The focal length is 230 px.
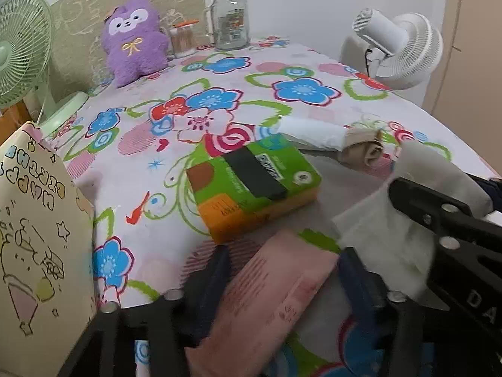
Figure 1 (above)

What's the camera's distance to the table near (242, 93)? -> Around 26.0 cm.
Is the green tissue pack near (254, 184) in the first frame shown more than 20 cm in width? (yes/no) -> No.
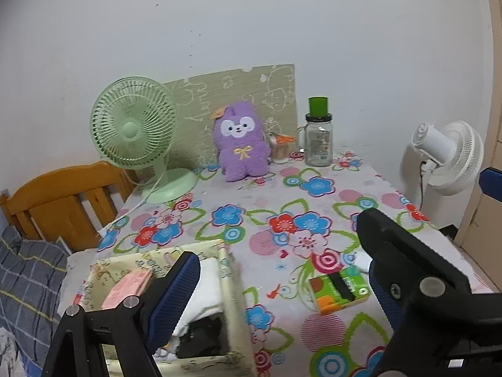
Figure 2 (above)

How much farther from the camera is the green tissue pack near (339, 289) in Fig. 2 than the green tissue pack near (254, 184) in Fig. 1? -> 14.2 cm.
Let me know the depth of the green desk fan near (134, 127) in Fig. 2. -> Around 39.9 cm.
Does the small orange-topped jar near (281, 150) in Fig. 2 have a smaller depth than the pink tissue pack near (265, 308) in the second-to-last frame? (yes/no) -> No.
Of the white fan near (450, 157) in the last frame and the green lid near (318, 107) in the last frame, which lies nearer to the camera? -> The green lid.
